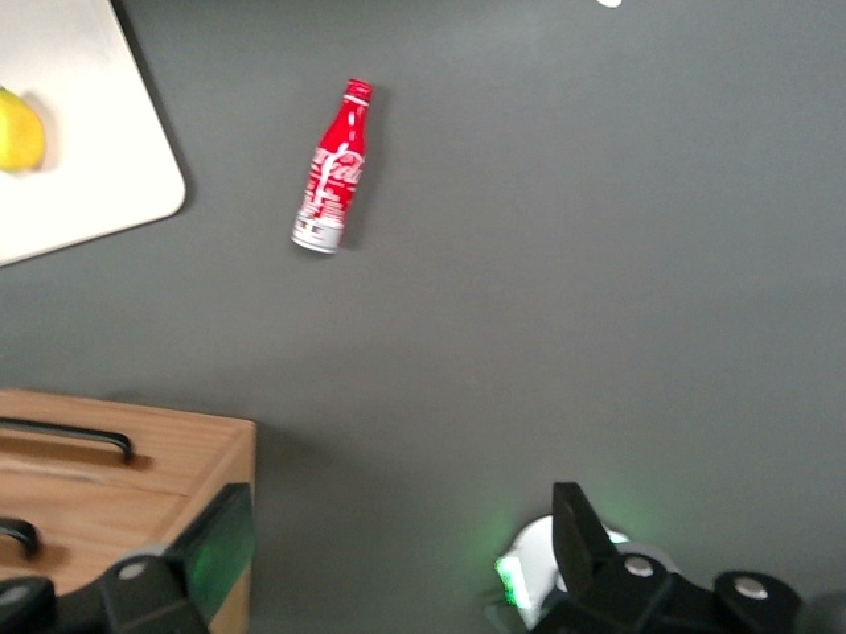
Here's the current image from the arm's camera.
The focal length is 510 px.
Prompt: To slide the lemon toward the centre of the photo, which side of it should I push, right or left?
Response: Left

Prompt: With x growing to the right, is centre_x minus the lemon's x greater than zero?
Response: Yes

